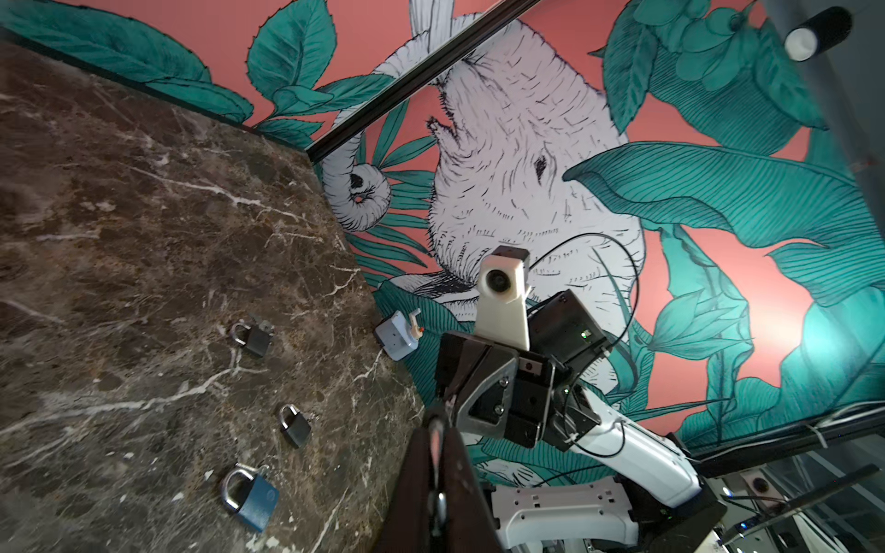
(1) Is the blue padlock located at (262, 496) more or less of a hazard to an arm working on the right side of the view than to one on the left?
Solution: less
(2) Does the right side of the frame lie nearer to the blue padlock located at (262, 496) than the left side does?
Solution: no
